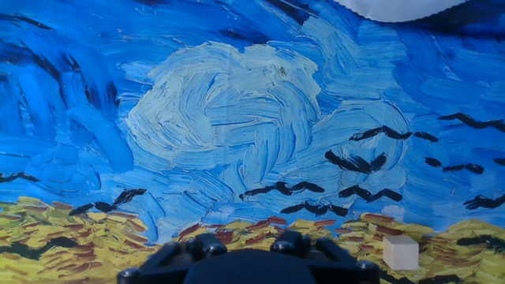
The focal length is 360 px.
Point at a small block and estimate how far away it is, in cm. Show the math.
Position in the image: (400, 252)
Edge pixels: (383, 252), (418, 252)
Span in the image = 418 - 383 = 35 px
True span ≈ 3.8 cm
Depth = focal length · true span / span in the image = 360 · 3.8 / 35 = 39.1 cm
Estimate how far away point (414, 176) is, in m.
0.425
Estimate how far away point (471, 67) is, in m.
0.417
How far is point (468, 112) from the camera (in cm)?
42.1
